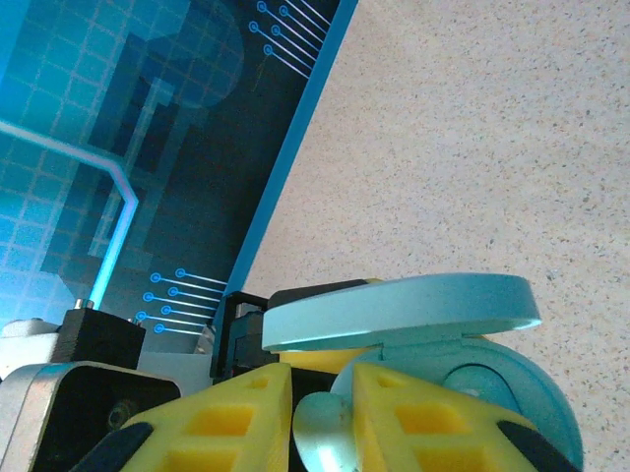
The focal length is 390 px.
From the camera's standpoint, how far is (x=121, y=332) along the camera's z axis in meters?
0.12

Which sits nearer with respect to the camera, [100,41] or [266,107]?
[100,41]

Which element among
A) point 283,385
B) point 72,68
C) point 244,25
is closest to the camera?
point 283,385

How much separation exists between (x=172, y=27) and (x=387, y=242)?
1.542ft

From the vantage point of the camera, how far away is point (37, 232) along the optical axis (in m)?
0.56

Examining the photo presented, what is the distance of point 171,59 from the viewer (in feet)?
1.98

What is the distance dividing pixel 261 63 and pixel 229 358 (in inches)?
25.92

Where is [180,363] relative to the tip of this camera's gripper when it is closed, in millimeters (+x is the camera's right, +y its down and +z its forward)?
(-51, 11, 48)

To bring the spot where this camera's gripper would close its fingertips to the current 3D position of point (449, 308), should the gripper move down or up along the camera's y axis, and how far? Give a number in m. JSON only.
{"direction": "up", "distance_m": 0.023}

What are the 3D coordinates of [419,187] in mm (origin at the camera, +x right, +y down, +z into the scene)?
(125, -64, 465)

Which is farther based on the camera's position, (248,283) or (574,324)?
(248,283)

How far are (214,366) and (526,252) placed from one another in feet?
1.03

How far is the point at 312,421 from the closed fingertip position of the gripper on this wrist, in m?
0.02

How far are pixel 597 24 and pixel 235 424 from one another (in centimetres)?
47.0

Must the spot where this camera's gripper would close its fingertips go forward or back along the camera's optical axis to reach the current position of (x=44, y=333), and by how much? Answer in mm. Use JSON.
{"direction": "forward", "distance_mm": 19}

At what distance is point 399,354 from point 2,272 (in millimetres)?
656

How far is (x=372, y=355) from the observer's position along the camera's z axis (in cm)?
10.3

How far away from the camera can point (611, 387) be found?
28.2 centimetres

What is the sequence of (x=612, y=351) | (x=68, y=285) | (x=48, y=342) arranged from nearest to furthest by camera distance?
(x=48, y=342), (x=612, y=351), (x=68, y=285)

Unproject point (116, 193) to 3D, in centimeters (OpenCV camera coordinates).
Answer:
(-31.8, -7.4, 61.0)

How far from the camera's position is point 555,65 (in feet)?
1.25

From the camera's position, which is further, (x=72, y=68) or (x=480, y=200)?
(x=72, y=68)

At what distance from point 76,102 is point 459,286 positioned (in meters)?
0.64

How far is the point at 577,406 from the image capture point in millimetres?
293

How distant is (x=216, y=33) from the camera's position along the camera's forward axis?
631mm

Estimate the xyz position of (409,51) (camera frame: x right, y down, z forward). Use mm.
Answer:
(132, -268, 545)

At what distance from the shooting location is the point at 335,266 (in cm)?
53.5
